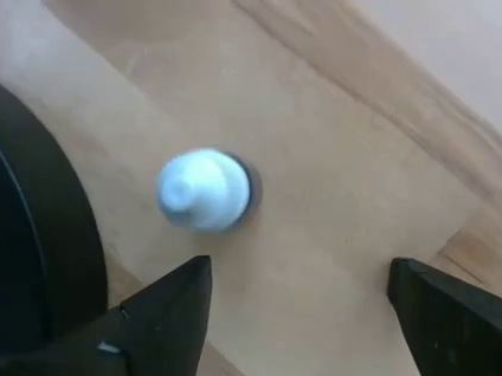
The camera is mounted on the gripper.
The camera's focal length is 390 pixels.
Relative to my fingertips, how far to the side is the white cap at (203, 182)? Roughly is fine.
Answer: Should be 1 in to the left.
